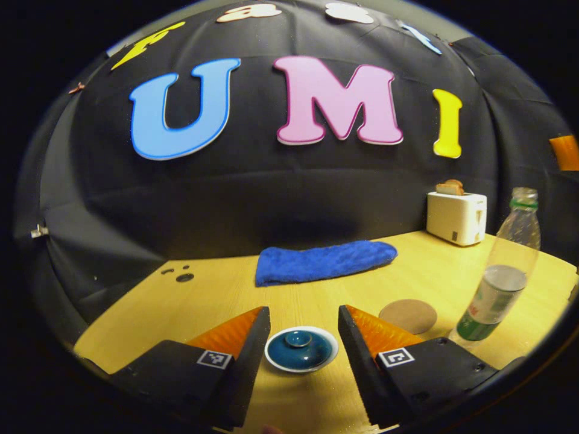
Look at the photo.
depth to the spot at pixel 195,249 (centimetres):
54.3
the spot at pixel 448,295 vs the spot at pixel 351,204 closest:
spot at pixel 448,295
the spot at pixel 359,187 depth from viewpoint (centimetres):
49.3
